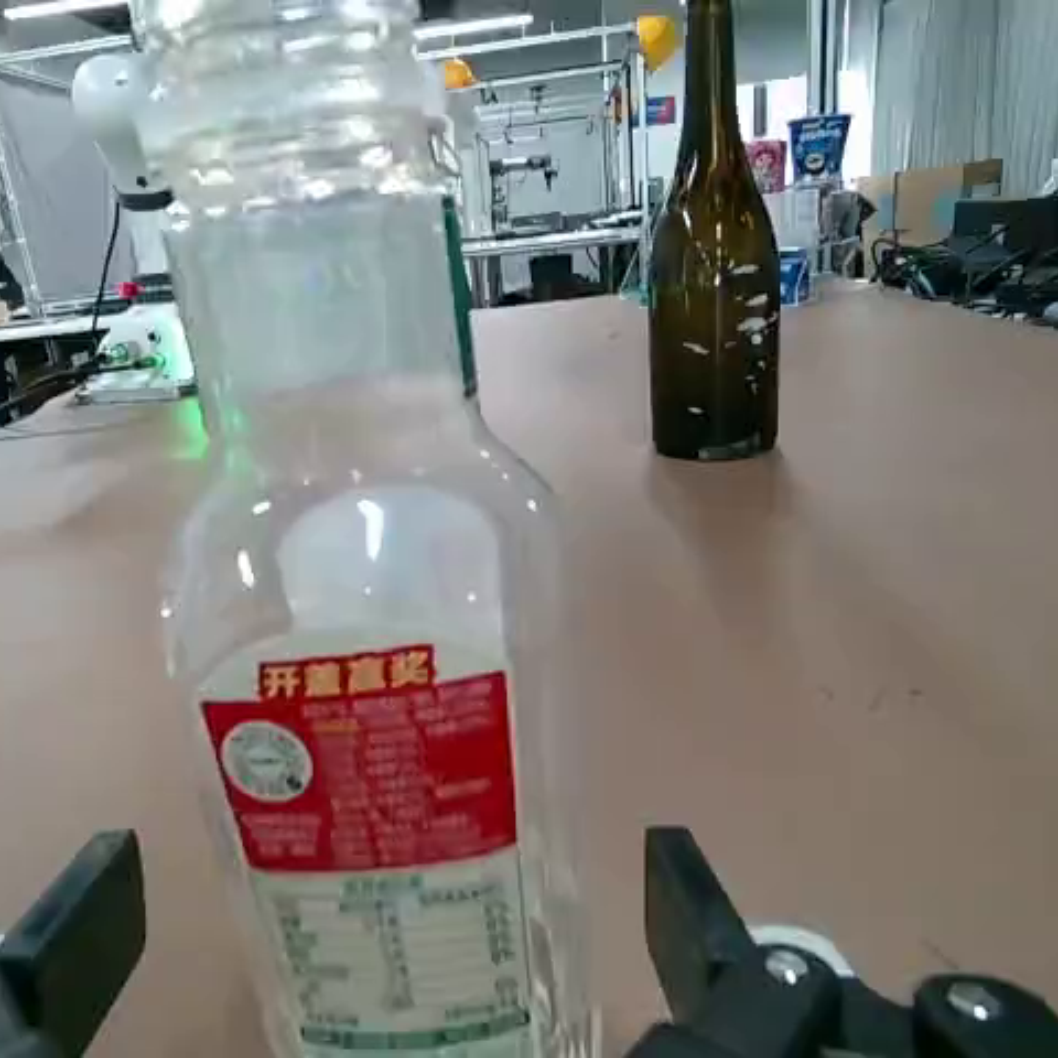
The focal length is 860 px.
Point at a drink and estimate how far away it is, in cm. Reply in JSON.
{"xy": [360, 605], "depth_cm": 10.8}
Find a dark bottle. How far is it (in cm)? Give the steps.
Pixel: (717, 252)
Edges: (657, 230), (772, 230)
Apparent size = 772 − 657 = 115 px
Actual size ≈ 7.2 cm
Depth = focal length × actual size ÷ apparent size = 860 × 7.2 ÷ 115 = 53.8 cm
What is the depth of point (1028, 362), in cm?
75.8
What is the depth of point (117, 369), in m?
1.08
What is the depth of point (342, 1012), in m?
0.13
